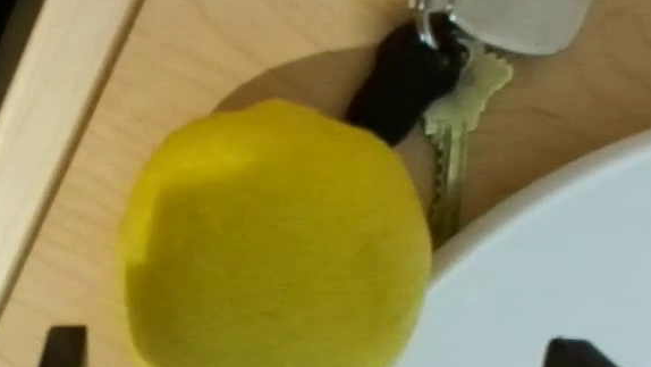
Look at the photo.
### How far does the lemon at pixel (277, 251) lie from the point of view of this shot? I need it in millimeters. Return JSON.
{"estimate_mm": 172}

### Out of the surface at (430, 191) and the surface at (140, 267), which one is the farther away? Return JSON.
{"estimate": "surface at (430, 191)"}

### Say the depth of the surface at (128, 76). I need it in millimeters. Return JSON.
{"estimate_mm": 190}

